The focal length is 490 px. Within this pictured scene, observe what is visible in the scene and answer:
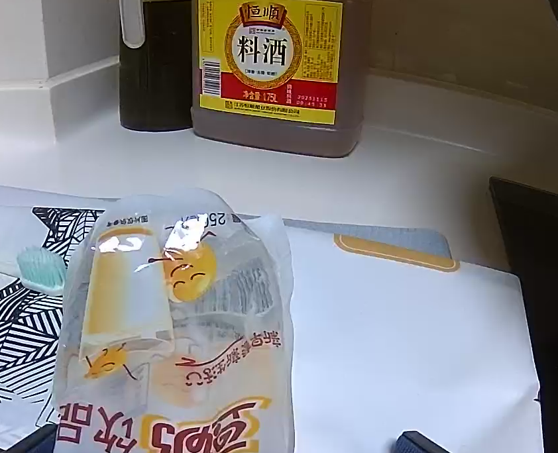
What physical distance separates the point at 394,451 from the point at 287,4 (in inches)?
12.29

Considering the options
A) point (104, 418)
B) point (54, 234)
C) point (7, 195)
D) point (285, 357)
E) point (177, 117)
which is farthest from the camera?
point (177, 117)

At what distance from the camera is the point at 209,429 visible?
0.11m

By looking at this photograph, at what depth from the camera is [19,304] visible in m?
0.20

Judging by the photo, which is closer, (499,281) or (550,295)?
(499,281)

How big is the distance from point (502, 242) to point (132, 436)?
0.867 ft

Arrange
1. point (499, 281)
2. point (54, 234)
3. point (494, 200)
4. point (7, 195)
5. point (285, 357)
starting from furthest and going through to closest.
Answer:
1. point (494, 200)
2. point (7, 195)
3. point (54, 234)
4. point (499, 281)
5. point (285, 357)

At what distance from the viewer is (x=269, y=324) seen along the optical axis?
0.14m

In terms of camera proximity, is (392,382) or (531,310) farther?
(531,310)

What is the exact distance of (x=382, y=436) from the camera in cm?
13.9

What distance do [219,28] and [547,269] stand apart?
0.29m

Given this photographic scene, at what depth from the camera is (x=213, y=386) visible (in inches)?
4.81

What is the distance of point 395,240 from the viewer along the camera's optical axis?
0.846ft

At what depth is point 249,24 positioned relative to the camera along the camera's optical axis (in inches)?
14.05

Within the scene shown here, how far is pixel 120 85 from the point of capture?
0.44m

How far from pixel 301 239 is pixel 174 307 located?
0.315 feet

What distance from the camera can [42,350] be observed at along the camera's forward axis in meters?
0.17

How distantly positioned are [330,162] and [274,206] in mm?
92

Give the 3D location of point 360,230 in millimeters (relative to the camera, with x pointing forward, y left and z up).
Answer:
(271, -45, -1)

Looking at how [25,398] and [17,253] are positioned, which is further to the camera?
[17,253]

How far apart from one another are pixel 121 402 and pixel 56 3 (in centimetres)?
39.1

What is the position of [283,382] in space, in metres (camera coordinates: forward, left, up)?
(0.128, -0.001, -0.041)

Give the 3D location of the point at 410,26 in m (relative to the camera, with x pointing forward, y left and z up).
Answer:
(0.436, -0.125, 0.193)
